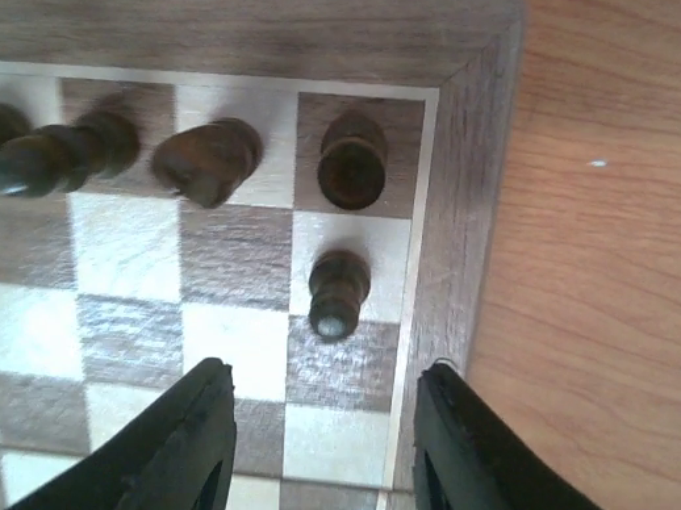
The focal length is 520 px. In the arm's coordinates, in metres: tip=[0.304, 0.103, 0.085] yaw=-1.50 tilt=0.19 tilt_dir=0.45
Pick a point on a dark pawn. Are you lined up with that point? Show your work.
Dark pawn: at (205, 162)
Where the gripper would land: (336, 338)
Gap right in the picture ≈ -0.025 m
Gap up in the picture ≈ 0.040 m
Picture right, in the arm's axes = (cos(yaw), sin(yaw)) = (cos(-1.50), sin(-1.50)) = (0.071, -0.997)
Picture up, in the arm's axes = (-sin(yaw), cos(yaw)) = (0.997, 0.071)
Move = gap right × picture right + gap up × picture up = -0.025 × (0.071, -0.997) + 0.040 × (0.997, 0.071) = (0.038, 0.028) m
Target = tip + move = (0.304, 0.103) + (0.038, 0.028) = (0.342, 0.131) m
Length of the move = √(0.038² + 0.028²) = 0.047 m
Lined up (within 0.02 m)? 0.047 ≥ 0.02, so no
